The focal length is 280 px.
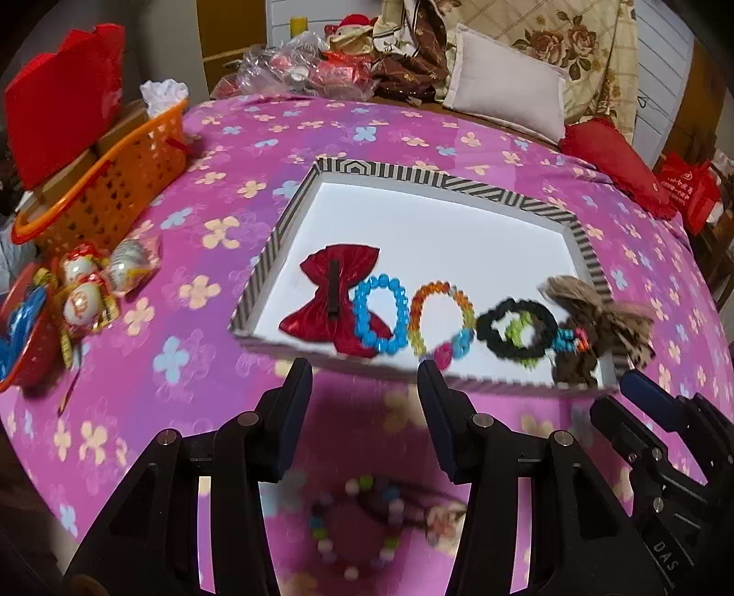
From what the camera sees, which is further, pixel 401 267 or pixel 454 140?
pixel 454 140

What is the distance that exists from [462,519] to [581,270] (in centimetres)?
28.5

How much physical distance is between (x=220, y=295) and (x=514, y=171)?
0.43m

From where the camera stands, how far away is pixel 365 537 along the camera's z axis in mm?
133

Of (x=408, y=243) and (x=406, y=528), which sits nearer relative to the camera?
(x=406, y=528)

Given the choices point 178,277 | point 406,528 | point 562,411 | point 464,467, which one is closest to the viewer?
point 464,467

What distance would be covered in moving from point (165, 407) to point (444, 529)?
21.9cm

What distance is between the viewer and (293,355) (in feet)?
0.60

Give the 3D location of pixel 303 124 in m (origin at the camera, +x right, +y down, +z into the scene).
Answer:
(-0.113, -0.332, 0.451)

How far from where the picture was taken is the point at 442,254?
26.3cm

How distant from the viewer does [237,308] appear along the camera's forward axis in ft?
0.59

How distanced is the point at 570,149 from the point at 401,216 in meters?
0.71

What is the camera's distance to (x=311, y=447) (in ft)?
0.55

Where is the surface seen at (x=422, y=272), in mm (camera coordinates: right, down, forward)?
(53, -25, 249)

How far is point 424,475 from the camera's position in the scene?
15.8 cm

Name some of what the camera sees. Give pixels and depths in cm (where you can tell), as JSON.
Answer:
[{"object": "blue bracelet", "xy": [382, 316]}, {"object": "tray", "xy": [452, 183], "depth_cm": 28.9}]

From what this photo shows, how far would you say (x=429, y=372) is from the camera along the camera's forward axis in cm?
10.7

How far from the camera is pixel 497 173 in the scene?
0.35 metres
